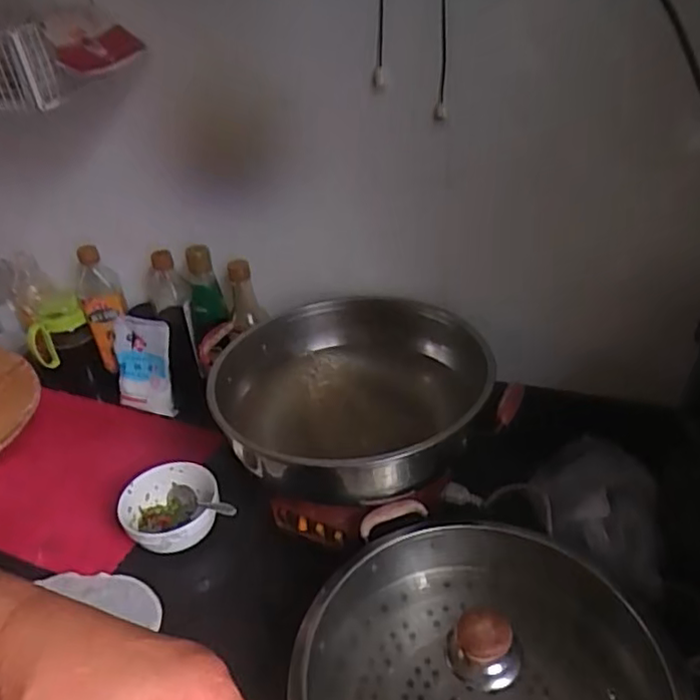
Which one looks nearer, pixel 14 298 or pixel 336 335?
pixel 336 335

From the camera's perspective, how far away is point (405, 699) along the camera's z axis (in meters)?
0.625

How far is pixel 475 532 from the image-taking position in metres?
0.696

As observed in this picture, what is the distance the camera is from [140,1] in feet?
2.063

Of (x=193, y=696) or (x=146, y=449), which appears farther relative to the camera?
(x=146, y=449)

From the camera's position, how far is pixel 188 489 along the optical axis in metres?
0.822

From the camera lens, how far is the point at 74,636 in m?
0.281

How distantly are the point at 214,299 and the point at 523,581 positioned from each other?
0.532m

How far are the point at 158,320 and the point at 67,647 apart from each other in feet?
2.235

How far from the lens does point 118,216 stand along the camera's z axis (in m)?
0.841

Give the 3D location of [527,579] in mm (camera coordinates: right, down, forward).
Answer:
(199, 257, 712)

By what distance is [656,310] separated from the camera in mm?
1075

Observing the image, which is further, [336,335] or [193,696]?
[336,335]

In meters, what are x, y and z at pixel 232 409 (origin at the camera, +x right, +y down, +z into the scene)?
(-0.145, 0.074, 0.783)

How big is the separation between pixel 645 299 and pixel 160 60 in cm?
82.9

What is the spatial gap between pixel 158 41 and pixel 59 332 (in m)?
0.495

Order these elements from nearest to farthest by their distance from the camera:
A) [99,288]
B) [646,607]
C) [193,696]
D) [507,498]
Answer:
[193,696], [646,607], [507,498], [99,288]

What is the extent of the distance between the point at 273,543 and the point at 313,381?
22.8 cm

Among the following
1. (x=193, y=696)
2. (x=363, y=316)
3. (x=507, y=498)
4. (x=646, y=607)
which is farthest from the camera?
(x=363, y=316)

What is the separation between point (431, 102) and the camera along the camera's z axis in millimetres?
700

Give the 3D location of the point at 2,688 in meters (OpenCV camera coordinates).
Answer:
(-0.148, 0.144, 0.270)

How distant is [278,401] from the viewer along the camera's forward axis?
0.800m

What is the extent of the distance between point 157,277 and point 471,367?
0.449 m
